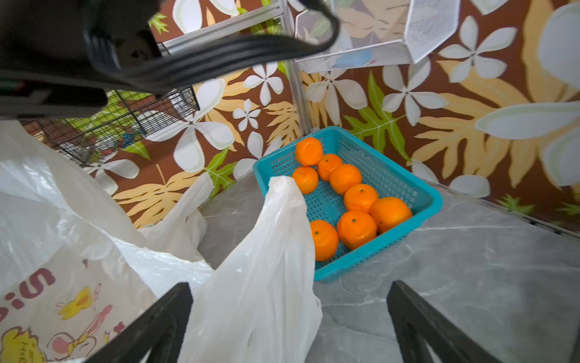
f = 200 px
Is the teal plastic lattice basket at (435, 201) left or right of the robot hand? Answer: That's right.
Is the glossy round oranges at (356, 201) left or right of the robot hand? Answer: That's right.
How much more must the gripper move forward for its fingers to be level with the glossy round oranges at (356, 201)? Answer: Approx. 302 mm.
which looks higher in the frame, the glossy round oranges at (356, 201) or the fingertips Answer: In the frame, the glossy round oranges at (356, 201) appears higher than the fingertips.
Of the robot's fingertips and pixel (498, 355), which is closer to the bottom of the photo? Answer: Pixel (498, 355) is closer to the bottom edge than the robot's fingertips.
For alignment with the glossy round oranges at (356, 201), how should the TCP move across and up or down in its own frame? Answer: You'd move 144 mm right and 144 mm down.
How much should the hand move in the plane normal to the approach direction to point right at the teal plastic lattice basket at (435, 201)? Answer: It's 232 mm right and 85 mm down.
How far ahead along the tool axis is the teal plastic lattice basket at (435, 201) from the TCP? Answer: Roughly 209 mm ahead of the tips.
